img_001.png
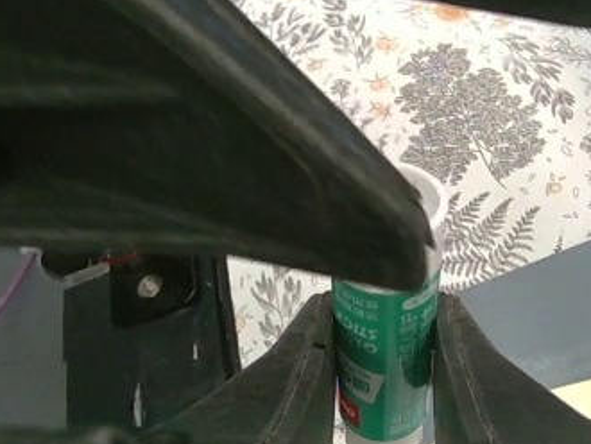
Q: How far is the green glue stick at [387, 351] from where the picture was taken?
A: 12.8 cm
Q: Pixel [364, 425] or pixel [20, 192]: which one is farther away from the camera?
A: pixel [364, 425]
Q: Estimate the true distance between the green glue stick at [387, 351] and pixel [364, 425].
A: 2.5 cm
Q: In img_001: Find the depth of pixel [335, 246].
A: 9.0 cm
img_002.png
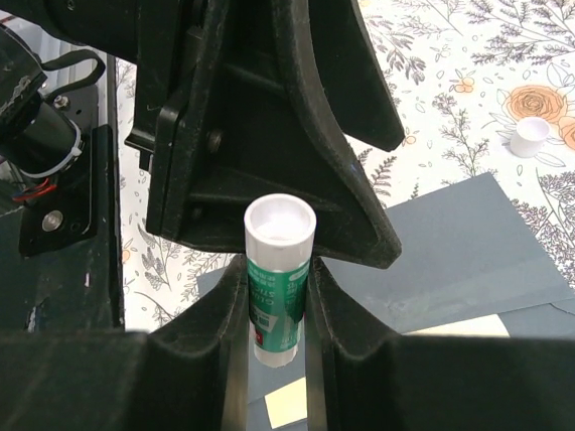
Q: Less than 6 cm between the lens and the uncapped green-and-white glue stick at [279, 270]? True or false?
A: false
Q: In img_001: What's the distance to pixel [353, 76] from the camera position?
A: 59.2 cm
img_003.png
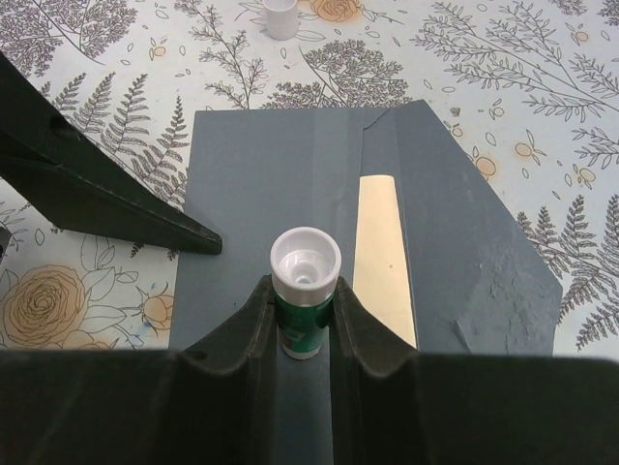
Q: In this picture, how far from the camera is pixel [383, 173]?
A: 19.6 cm
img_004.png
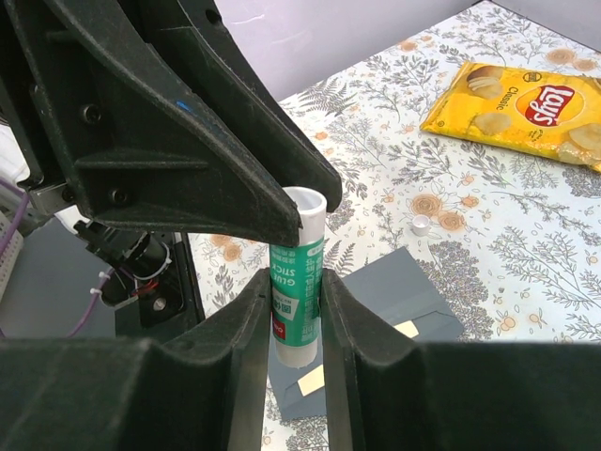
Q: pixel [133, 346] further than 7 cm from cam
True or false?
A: false
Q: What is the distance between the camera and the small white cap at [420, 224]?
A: 47.1 cm
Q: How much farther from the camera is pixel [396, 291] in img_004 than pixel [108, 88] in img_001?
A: 35.1 cm
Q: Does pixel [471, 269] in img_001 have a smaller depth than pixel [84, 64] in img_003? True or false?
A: false
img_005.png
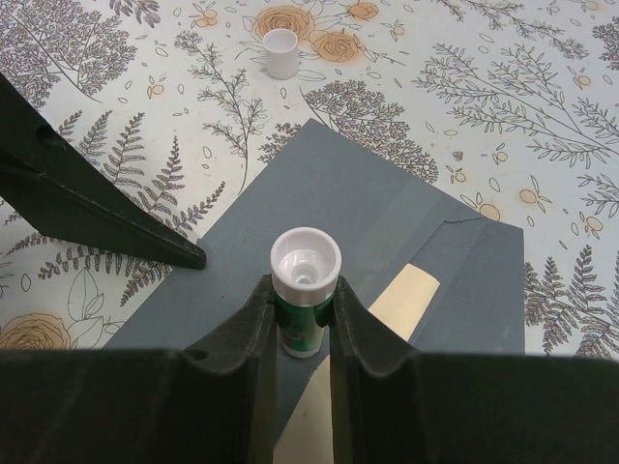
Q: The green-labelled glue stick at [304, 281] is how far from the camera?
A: 10.5 cm
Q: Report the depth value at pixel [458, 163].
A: 20.5 cm
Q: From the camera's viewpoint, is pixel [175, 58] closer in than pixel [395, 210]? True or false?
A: false
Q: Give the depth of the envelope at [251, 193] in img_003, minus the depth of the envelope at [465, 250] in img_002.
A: -5.8 cm
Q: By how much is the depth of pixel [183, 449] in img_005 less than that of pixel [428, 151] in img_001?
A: 47.9 cm
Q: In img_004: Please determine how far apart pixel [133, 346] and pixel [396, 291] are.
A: 43.2 cm
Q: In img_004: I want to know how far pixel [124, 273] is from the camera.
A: 54.3 cm
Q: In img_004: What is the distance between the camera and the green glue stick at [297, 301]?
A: 13.1 cm
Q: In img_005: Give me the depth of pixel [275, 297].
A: 11.9 cm
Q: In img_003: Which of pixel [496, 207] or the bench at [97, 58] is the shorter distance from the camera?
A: pixel [496, 207]
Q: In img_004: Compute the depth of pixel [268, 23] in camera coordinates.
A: 67.0 cm
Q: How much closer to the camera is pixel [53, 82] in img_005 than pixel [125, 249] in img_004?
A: 24.1 cm
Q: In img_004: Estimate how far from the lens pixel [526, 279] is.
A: 40.6 cm
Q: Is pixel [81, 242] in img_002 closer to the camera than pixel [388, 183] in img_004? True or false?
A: true
